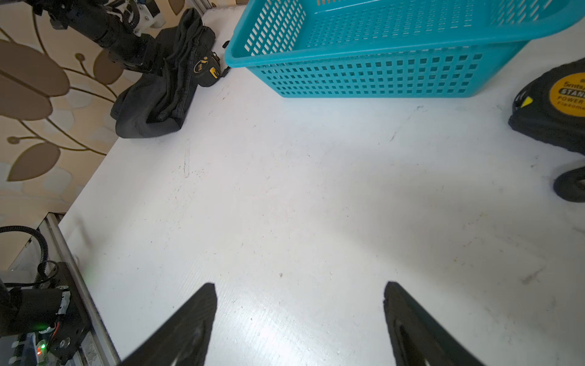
<question>How far apart, point to point, are the trousers at (158, 95) and the point at (361, 155)? Use centimetres. Round it.</question>
<answer>43 cm</answer>
<question>Camera-to-trousers at (158, 95) range? Use centimetres. Round it.</question>
<answer>43 cm</answer>
<question>The point at (175, 212) and the point at (75, 257): how much farther off is the second one? Use centimetres. Round it.</question>
<answer>6 cm</answer>
<question>Measure the point at (175, 212) to the point at (442, 205), straight line. Use centimetres. Round it.</question>
<answer>38 cm</answer>
